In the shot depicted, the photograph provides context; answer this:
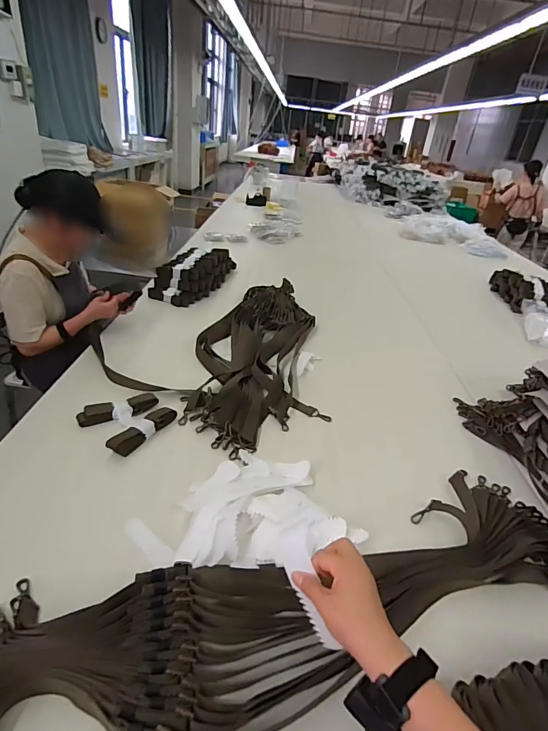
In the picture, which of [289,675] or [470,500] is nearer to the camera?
[289,675]

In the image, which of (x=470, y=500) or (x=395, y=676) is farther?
(x=470, y=500)

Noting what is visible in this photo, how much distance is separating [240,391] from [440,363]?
2.606 ft

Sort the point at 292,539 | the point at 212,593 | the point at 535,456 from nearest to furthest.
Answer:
the point at 212,593
the point at 292,539
the point at 535,456

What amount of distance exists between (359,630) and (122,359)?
3.561 feet

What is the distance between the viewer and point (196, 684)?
1.835ft

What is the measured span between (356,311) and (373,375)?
2.017 feet

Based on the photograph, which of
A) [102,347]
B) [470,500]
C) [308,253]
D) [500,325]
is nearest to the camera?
[470,500]

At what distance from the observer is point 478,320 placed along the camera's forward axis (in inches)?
78.57

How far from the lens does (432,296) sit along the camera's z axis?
90.92 inches

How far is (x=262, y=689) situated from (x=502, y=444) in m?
0.862

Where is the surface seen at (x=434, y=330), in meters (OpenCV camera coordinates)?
(0.710, -0.155, 1.807)

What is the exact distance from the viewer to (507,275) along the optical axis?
2337 millimetres

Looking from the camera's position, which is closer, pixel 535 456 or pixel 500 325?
pixel 535 456

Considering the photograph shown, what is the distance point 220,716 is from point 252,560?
0.774 feet

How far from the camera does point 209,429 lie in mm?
1059

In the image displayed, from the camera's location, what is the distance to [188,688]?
1.801 ft

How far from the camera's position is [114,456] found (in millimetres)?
942

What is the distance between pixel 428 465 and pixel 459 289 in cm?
172.2

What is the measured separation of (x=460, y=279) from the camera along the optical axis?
2575mm

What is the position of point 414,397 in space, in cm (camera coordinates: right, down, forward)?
(44.6, 10.2, 129.9)

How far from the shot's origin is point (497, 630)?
2.248 feet

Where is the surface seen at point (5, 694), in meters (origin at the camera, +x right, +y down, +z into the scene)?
(-0.339, 0.415, 0.517)
